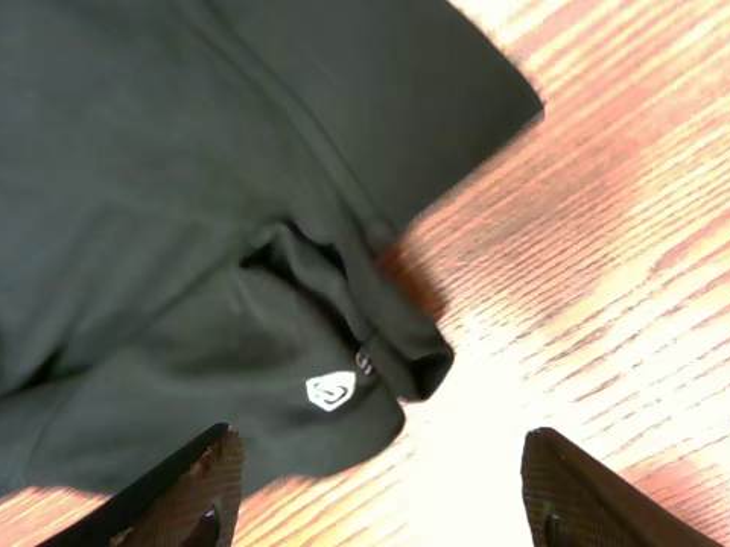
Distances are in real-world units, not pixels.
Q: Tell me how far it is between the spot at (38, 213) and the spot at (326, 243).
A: It comes to 12.7 cm.
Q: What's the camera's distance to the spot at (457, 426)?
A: Looks like 21.6 cm.
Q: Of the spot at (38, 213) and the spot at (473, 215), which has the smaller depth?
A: It's the spot at (473, 215).
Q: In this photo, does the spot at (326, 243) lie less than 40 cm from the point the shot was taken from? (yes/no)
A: yes
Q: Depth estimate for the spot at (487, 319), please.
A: 19.8 cm.
